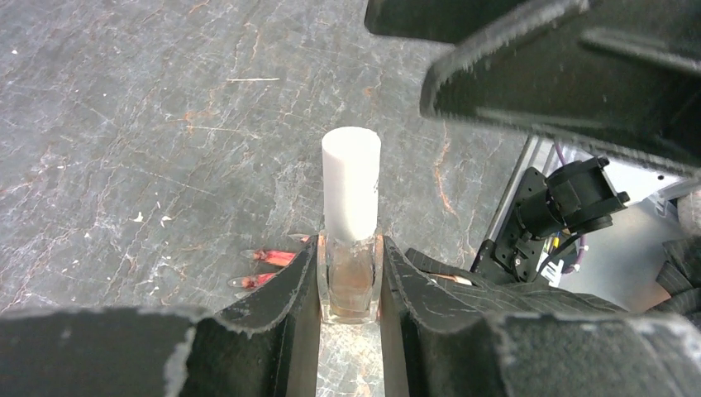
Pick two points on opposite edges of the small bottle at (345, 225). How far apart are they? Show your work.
Real size: about 1.6 cm
Edges: (324, 225), (376, 225)
Size in pixels = 376 - 324 = 52 px
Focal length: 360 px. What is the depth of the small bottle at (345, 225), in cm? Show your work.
Distance = focal length * real size / size in pixels = 360 * 1.6 / 52 = 11.1 cm
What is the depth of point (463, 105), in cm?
8.2
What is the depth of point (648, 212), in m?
0.68
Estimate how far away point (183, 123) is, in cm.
42.1
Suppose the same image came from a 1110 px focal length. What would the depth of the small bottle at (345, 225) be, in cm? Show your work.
Distance = focal length * real size / size in pixels = 1110 * 1.6 / 52 = 34.2 cm
